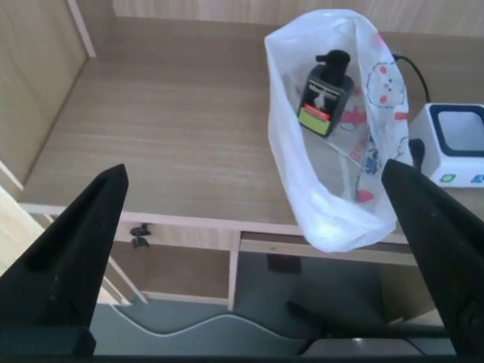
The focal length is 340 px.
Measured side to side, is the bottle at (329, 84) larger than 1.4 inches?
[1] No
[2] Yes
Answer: [2] Yes
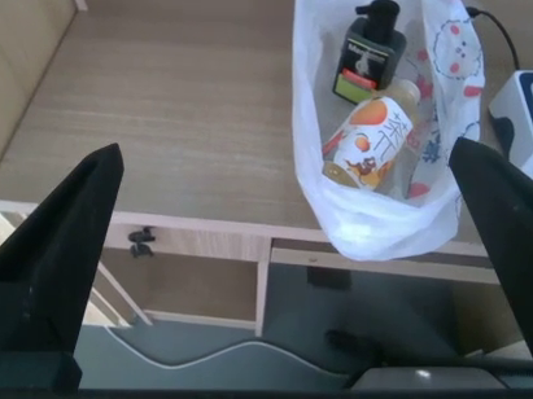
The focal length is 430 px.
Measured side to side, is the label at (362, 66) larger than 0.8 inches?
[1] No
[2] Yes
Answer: [2] Yes
